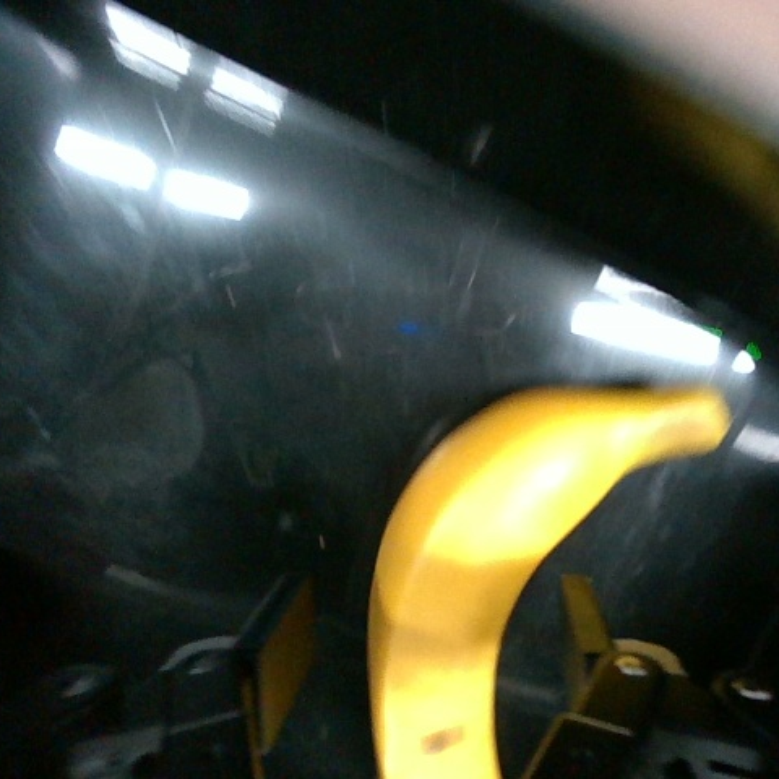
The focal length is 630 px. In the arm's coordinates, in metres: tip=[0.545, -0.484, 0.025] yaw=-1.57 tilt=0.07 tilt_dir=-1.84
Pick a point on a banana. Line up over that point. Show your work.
Banana: at (513, 479)
Where the gripper would land: (434, 634)
Error right in the picture ≈ 0.017 m
Error up in the picture ≈ 0.047 m
Picture right, in the arm's axes = (cos(yaw), sin(yaw)) = (cos(-1.57), sin(-1.57)) = (0.001, -1.000)
Picture up, in the arm's axes = (-sin(yaw), cos(yaw)) = (1.000, 0.001)
Move = error right × picture right + error up × picture up = 0.017 × (0.001, -1.000) + 0.047 × (1.000, 0.001) = (0.047, -0.017) m
New position = tip + move = (0.545, -0.484) + (0.047, -0.017) = (0.592, -0.501) m
Distance to move = √(0.047² + (-0.017)²) = 0.050 m
Lined up before moving (within 0.02 m)? 0.050 ≥ 0.02, so no
